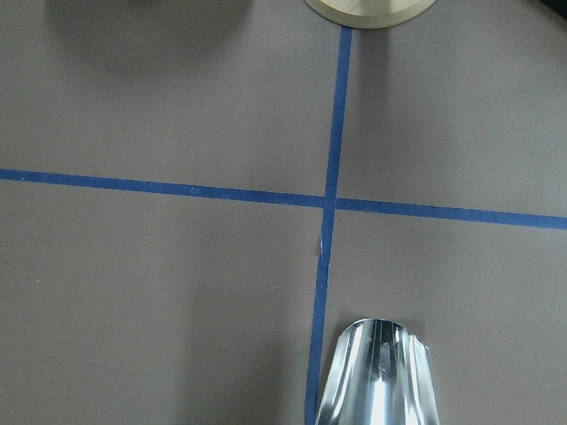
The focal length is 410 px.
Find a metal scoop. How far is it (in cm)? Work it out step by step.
Position in the image: (376, 377)
Endpoints: (328, 371), (431, 371)
Apparent span = 431 - 328 = 103 px
Real span ≈ 8.2 cm
Depth = focal length * real span / apparent span = 410 * 8.2 / 103 = 32.6 cm
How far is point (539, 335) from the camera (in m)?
0.332
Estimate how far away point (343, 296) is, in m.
0.349
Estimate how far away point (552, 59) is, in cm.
34.6
